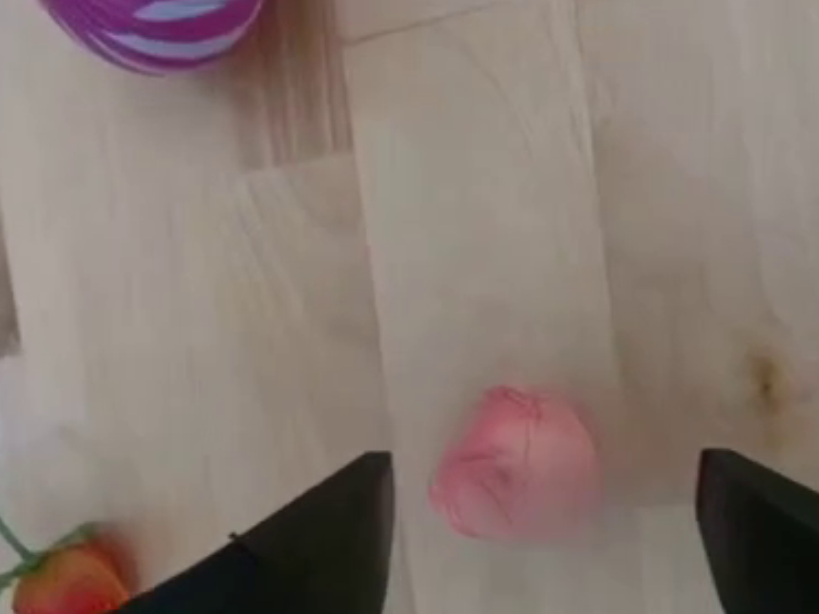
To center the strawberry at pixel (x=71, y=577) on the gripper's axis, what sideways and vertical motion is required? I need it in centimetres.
Move the gripper 9.9 cm left and 4.5 cm down.
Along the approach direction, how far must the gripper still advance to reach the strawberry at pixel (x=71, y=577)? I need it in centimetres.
About 3.3 cm.
